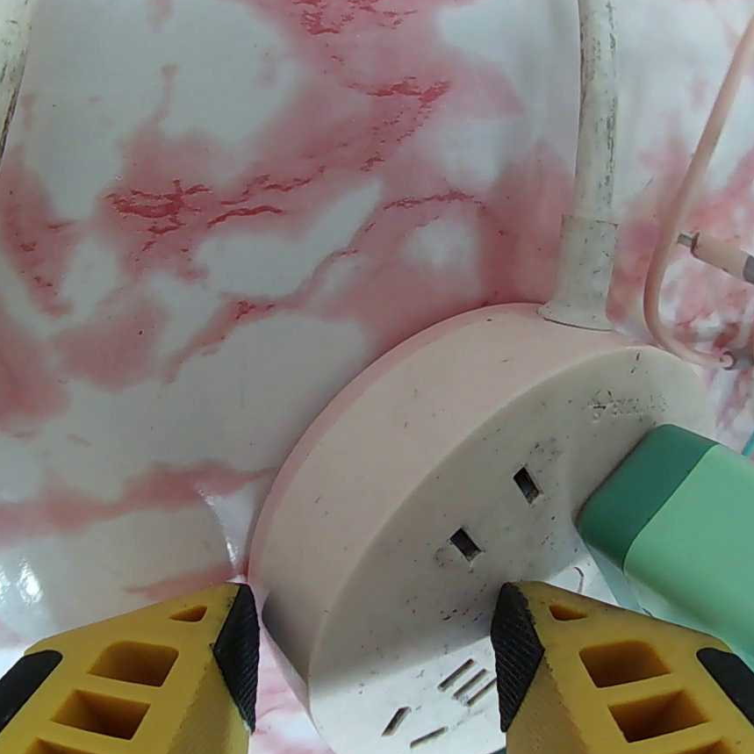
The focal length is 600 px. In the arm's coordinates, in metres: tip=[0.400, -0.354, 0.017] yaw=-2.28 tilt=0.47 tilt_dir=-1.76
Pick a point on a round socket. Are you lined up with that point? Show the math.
Round socket: pixel (443, 480)
Going straight down, the gripper lands at: (341, 589)
Error right in the image ≈ 0.008 m
Error up in the image ≈ 0.027 m
Image right, in the arm's axes = (cos(yaw), sin(yaw)) = (cos(-2.28), sin(-2.28)) = (-0.651, -0.759)
Image up, in the arm's axes = (-sin(yaw), cos(yaw)) = (0.759, -0.651)
Move = error right × image right + error up × image up = 0.008 × (-0.651, -0.759) + 0.027 × (0.759, -0.651) = (0.015, -0.024) m
New position = tip + move = (0.400, -0.354) + (0.015, -0.024) = (0.415, -0.378) m
Length of the move = √(0.015² + (-0.024)²) = 0.028 m
Lined up (within 0.02 m)? 0.028 ≥ 0.02, so no
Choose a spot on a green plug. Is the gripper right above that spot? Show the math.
Green plug: pixel (714, 541)
Going straight down, the gripper lands at: (341, 589)
Error right in the image ≈ 0.041 m
Error up in the image ≈ 0.018 m
Image right, in the arm's axes = (cos(yaw), sin(yaw)) = (cos(-2.28), sin(-2.28)) = (-0.651, -0.759)
Image up, in the arm's axes = (-sin(yaw), cos(yaw)) = (0.759, -0.651)
Move = error right × image right + error up × image up = 0.041 × (-0.651, -0.759) + 0.018 × (0.759, -0.651) = (-0.013, -0.043) m
New position = tip + move = (0.400, -0.354) + (-0.013, -0.043) = (0.387, -0.397) m
Length of the move = √((-0.013)² + (-0.043)²) = 0.045 m
Lined up (within 0.02 m)? 0.045 ≥ 0.02, so no
